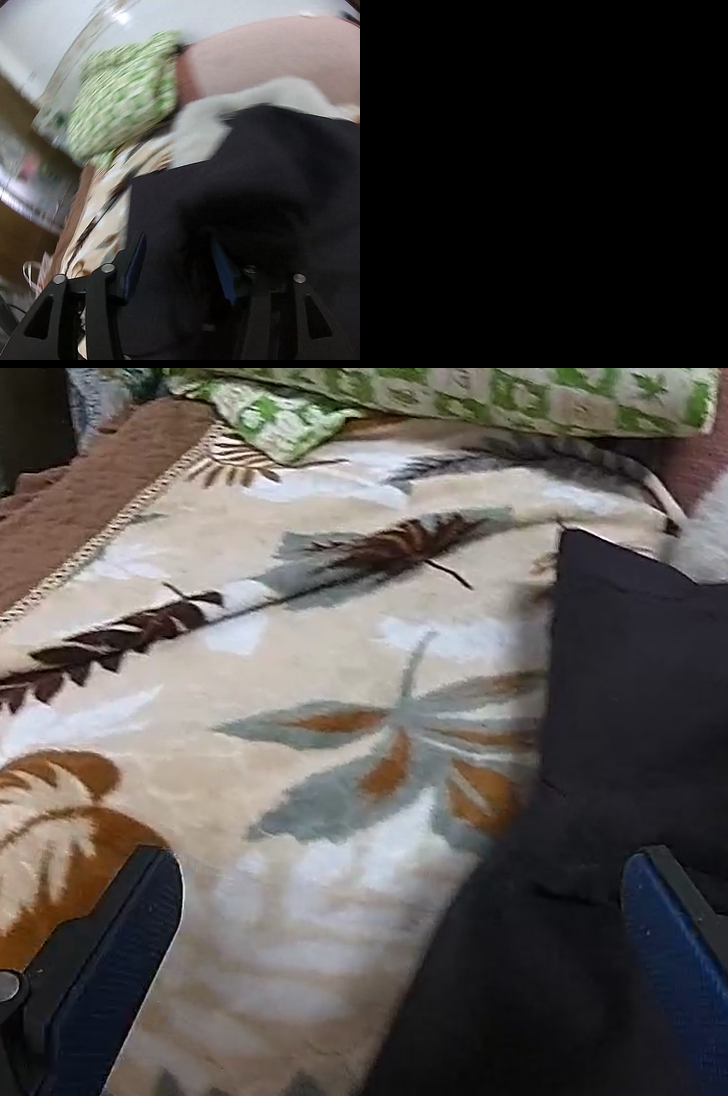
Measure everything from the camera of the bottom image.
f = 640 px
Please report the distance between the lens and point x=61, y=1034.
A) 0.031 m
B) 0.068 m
B
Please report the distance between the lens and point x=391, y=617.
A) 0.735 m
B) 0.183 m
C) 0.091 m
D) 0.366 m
D
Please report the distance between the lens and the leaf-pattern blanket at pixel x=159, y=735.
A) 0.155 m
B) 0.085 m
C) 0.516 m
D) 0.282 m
D
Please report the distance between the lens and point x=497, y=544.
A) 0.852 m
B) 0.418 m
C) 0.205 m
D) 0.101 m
B
